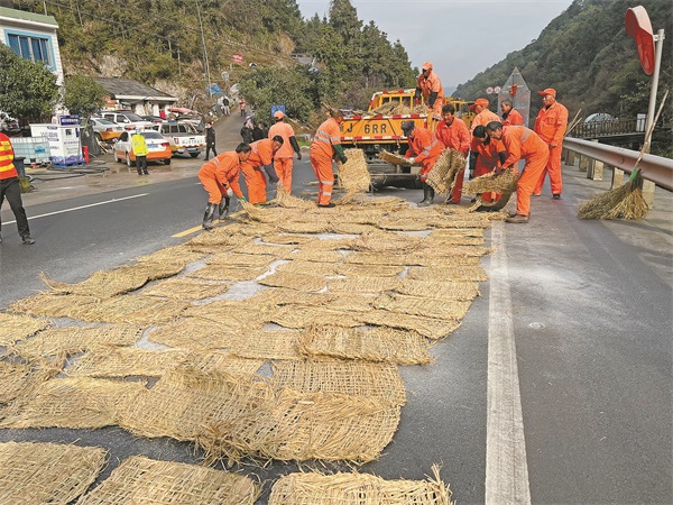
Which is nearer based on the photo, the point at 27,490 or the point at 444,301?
the point at 27,490

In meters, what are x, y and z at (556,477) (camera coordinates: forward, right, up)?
(2.20, 0.92, -0.94)

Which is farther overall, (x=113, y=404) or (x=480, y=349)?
(x=480, y=349)

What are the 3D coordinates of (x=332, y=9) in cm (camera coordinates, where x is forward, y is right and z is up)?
(6738, -50, 3089)

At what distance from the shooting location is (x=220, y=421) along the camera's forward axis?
2.58 m

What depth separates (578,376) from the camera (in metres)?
3.03

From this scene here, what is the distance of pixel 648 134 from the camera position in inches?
260

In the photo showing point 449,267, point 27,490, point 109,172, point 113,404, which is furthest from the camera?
point 109,172

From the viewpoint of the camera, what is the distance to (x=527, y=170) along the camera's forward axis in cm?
721

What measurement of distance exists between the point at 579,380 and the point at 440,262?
241 centimetres

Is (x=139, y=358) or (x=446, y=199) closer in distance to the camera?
(x=139, y=358)

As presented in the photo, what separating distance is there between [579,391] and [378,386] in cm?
109

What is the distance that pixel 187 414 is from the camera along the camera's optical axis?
2.70 m

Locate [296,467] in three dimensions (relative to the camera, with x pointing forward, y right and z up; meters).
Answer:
(2.33, -0.18, -0.94)

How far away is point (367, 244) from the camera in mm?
6000

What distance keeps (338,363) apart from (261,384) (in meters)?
0.52

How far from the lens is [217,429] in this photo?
2.48m

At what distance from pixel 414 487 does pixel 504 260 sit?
3678 millimetres

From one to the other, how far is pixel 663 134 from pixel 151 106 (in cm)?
3854

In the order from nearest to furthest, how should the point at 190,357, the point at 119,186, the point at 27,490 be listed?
the point at 27,490 → the point at 190,357 → the point at 119,186

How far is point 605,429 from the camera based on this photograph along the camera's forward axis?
8.29ft

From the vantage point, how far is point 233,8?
236ft

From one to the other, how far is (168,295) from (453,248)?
302 centimetres
